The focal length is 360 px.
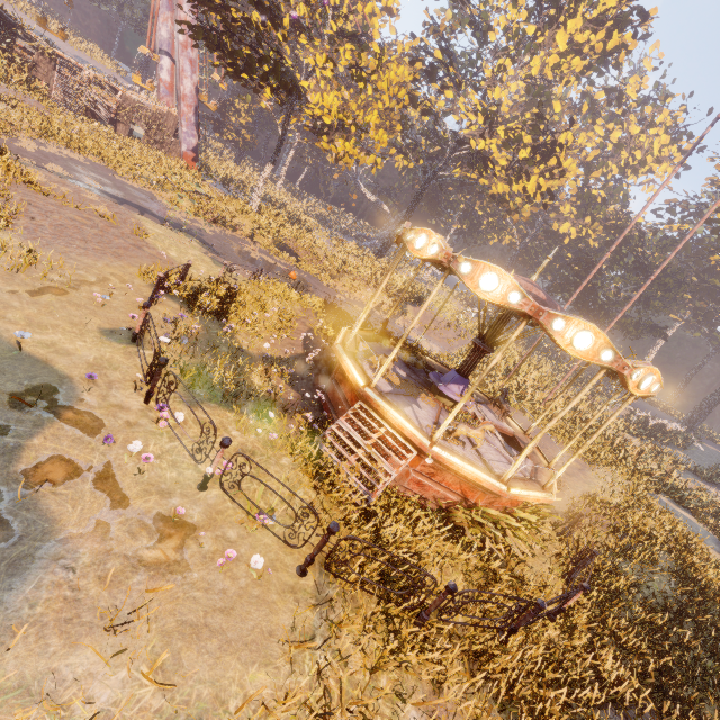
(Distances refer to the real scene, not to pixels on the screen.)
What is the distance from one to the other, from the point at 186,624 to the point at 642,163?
63.3 m

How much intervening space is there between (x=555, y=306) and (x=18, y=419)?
10.6 meters

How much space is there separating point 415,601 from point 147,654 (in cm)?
378

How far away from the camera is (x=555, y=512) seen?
39.0 feet

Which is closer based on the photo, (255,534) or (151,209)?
(255,534)

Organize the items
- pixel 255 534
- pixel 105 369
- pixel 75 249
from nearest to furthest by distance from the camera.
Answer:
pixel 255 534 → pixel 105 369 → pixel 75 249

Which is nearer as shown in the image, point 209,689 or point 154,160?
point 209,689

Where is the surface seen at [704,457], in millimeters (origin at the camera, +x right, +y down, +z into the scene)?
(32865, 9275, 34312)

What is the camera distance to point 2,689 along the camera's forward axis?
2990 mm

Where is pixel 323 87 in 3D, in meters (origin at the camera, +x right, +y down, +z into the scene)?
(-2.08, -15.52, 20.48)

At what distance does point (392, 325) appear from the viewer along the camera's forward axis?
2591 centimetres

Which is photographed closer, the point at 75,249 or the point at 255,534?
the point at 255,534

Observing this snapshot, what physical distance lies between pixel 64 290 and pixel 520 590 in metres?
12.1

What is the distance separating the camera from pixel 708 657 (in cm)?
826

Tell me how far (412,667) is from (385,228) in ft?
246

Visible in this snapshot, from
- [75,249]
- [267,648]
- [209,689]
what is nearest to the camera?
[209,689]

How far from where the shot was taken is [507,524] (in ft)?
30.1

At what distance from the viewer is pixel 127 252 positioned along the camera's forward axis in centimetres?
1126

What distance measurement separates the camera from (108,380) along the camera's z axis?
6422 millimetres

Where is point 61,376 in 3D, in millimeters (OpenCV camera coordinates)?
(-4959, 271, 5977)

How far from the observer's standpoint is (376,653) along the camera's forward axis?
4891 mm

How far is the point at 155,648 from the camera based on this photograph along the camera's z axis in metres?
3.72

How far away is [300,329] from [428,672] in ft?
34.0
